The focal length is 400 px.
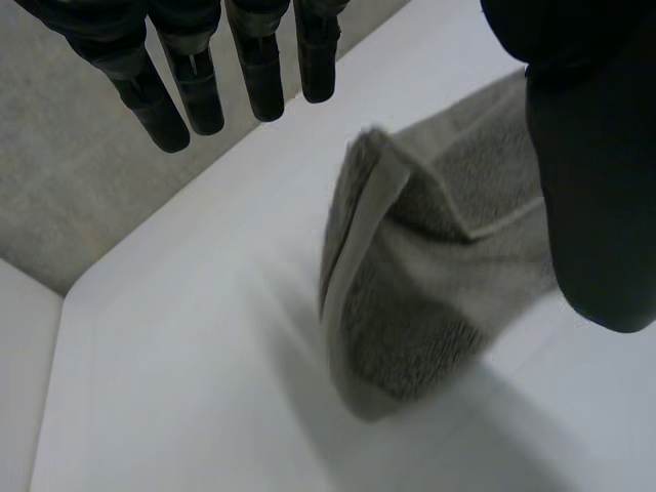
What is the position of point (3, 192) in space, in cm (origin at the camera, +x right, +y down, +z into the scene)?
(-42.2, -7.4, 51.7)

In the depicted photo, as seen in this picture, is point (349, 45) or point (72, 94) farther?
point (349, 45)

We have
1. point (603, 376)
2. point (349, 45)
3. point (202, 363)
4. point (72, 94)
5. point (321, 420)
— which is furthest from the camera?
point (349, 45)

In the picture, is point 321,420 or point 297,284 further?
point 297,284

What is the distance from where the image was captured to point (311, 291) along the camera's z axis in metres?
0.30

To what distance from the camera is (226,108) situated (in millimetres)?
598

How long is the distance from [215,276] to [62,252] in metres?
0.34

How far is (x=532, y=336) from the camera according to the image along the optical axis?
19.9 centimetres

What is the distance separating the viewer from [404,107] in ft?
1.38

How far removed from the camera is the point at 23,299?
506 mm

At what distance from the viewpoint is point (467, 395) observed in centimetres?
19.7

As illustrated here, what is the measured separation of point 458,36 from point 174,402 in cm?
48.3

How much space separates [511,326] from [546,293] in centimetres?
2.6

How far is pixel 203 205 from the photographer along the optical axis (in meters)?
0.53

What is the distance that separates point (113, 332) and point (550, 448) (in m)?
0.41

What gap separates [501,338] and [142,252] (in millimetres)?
464

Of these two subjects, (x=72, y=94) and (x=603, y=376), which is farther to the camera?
(x=72, y=94)

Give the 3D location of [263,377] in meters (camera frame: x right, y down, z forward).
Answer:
(-0.044, 0.086, 0.269)

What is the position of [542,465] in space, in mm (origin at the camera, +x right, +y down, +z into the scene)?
(88, 89, 163)

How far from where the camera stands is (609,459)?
6.07 inches

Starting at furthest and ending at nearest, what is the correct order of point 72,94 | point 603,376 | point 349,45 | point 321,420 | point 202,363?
point 349,45
point 72,94
point 202,363
point 321,420
point 603,376

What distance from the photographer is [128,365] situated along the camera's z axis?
367mm

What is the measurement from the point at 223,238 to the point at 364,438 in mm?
282
